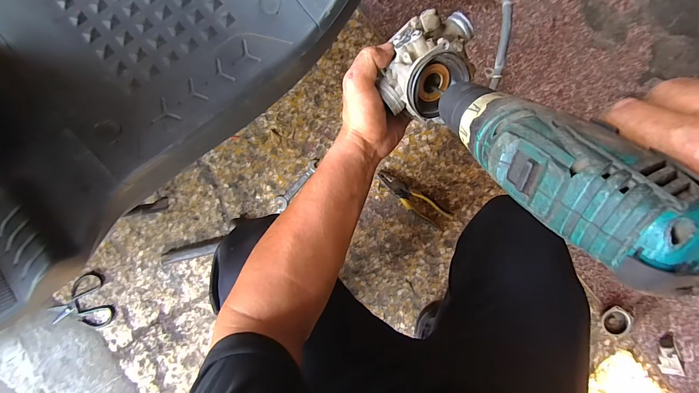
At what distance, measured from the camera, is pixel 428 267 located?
2.390ft

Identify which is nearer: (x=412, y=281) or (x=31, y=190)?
(x=31, y=190)

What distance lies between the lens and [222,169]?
74.0 centimetres

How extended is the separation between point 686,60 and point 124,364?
1.44 meters

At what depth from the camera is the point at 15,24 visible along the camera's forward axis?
15.78 inches

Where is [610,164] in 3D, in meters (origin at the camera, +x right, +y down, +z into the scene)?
(0.113, -0.014, 0.137)

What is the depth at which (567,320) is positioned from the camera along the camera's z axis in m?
0.42

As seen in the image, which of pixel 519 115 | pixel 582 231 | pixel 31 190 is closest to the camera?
pixel 582 231

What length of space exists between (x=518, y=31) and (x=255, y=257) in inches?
30.30

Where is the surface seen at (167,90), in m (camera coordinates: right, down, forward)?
(-0.231, -0.136, 0.404)

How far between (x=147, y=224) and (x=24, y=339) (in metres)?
0.38

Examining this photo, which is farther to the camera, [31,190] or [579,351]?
[579,351]

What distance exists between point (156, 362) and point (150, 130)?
1.973 ft

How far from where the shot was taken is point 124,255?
0.74 meters

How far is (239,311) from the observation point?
27.2 cm

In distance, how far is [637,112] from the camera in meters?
0.16

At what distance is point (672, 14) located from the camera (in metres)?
0.71

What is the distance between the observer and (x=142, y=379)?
2.390 ft

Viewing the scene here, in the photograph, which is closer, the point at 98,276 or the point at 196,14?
the point at 196,14

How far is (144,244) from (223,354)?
2.038 feet

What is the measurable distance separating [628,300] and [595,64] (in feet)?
1.76

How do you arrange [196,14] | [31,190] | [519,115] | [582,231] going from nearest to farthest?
[582,231] < [519,115] < [31,190] < [196,14]

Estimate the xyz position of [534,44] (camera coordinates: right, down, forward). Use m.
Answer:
(0.423, -0.346, 0.724)
